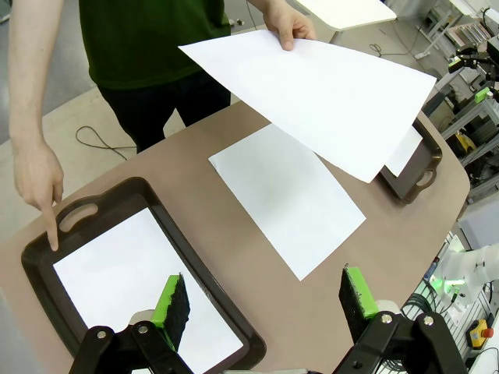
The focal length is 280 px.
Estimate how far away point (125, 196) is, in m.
0.48
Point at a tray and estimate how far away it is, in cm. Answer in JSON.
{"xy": [408, 186], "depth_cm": 64.0}
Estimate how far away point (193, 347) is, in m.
0.42
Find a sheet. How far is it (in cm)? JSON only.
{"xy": [115, 276], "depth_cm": 42.9}
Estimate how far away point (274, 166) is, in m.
0.58
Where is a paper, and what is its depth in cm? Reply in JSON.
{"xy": [290, 194], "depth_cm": 56.4}
